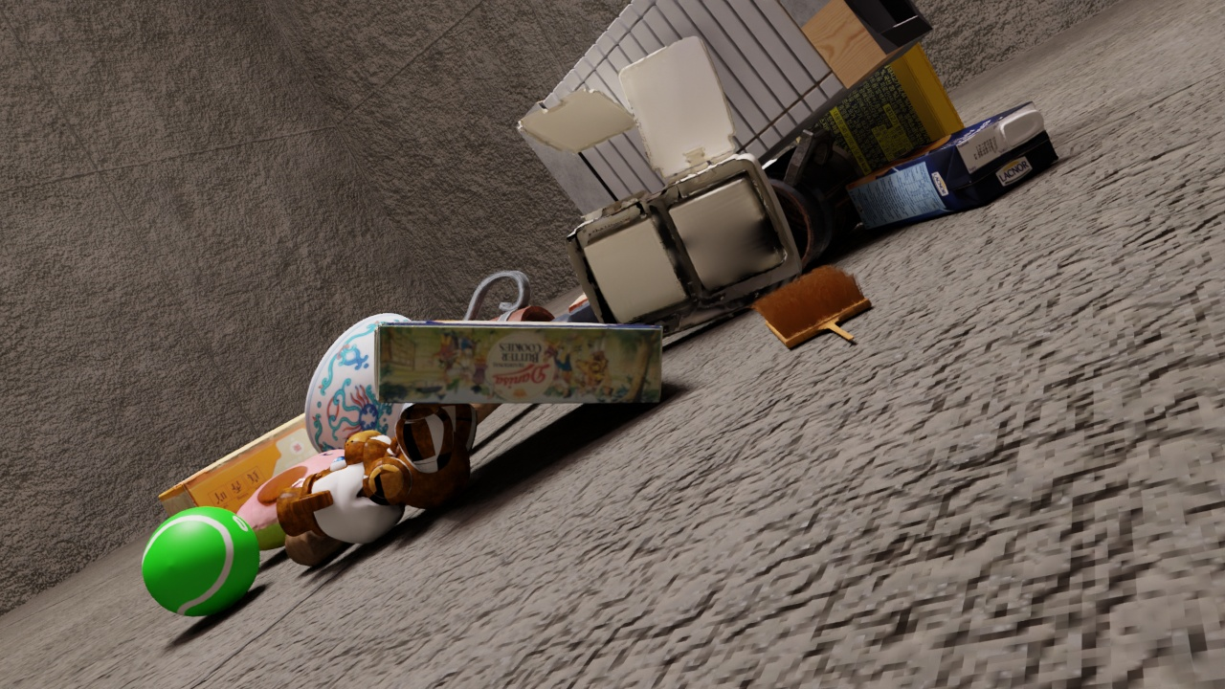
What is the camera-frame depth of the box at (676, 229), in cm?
60.3
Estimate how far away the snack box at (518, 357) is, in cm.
50.1
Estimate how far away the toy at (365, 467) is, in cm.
48.8
